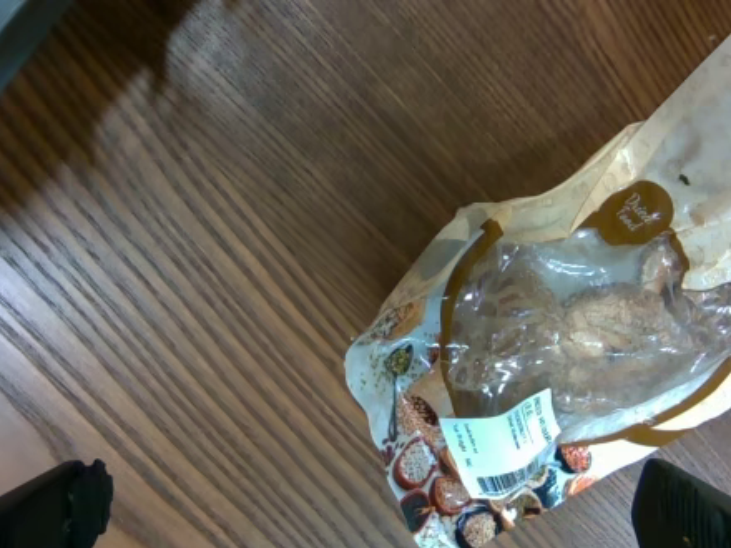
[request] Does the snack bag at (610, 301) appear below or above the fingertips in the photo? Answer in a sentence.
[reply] In the photo, the snack bag at (610, 301) is above the fingertips.
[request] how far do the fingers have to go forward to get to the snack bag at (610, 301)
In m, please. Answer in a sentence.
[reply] Ignoring sideways offset, the snack bag at (610, 301) is ahead of the fingertips along the approach axis by 0.080 meters.
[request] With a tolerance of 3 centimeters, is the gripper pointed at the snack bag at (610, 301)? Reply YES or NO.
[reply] NO.
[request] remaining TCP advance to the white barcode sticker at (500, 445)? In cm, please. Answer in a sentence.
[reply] Looking down the gripper's axis, the fingertips are behind the white barcode sticker at (500, 445) by 7.1 centimeters.
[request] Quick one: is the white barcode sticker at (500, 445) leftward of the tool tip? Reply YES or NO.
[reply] NO.
